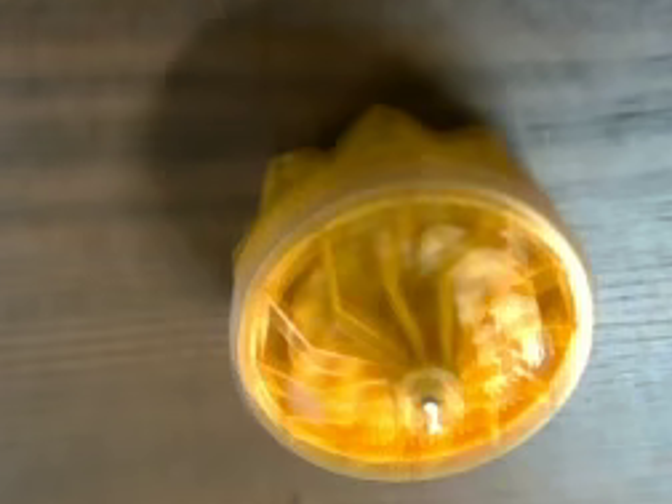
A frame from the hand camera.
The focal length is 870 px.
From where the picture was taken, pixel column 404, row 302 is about 11.7 centimeters away.
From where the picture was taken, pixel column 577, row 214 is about 14.4 centimeters away.
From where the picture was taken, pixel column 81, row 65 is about 12.3 centimeters away.
